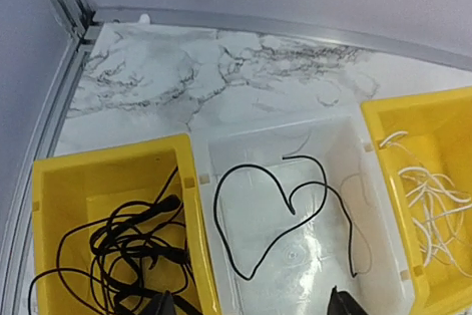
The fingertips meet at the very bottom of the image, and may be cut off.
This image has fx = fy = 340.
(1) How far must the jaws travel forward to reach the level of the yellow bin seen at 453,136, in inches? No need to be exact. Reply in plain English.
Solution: Moving straight along its axis, the tool tip reaches the level of the yellow bin seen at 453,136 after 7 inches.
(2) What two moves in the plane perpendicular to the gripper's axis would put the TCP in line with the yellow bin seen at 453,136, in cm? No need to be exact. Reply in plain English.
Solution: In the end effector's frame, pointing the fingers straight at the yellow bin seen at 453,136 calls for a shift of 19 centimetres right and 3 centimetres down.
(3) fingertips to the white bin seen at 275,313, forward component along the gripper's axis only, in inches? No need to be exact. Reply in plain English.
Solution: Along the tool axis, the white bin seen at 275,313 sits beyond the tool tip by 4 inches.
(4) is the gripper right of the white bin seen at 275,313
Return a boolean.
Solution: false
